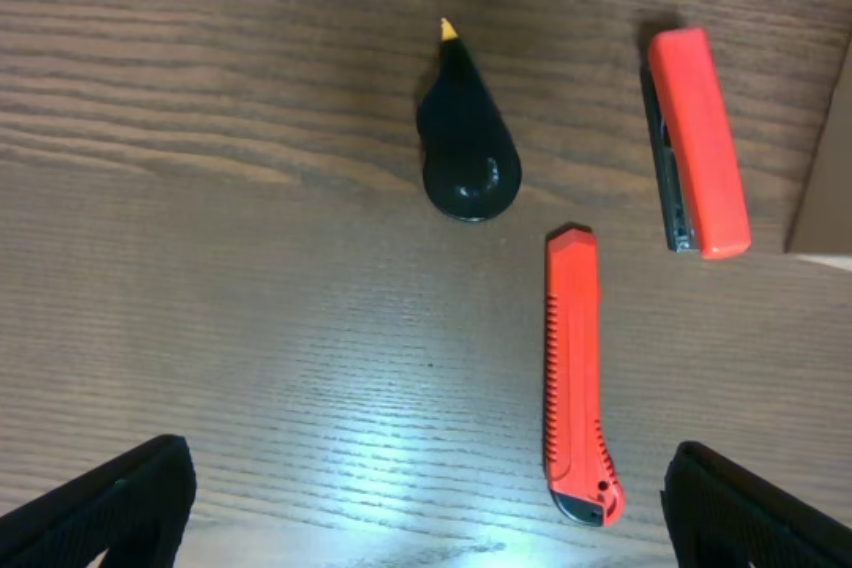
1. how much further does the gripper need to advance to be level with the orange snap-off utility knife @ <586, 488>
11.3 cm
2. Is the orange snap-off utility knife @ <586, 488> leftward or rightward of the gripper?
right
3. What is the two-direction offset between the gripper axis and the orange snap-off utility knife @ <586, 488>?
right: 8.0 cm, down: 13.0 cm
